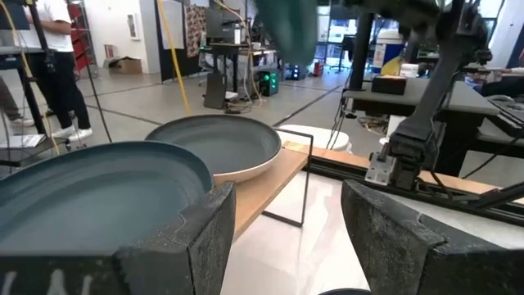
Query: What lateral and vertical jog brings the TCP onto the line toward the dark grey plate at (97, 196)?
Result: 17.0 centimeters to the left and 7.2 centimeters down
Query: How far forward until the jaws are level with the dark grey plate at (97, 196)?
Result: 12.3 centimeters
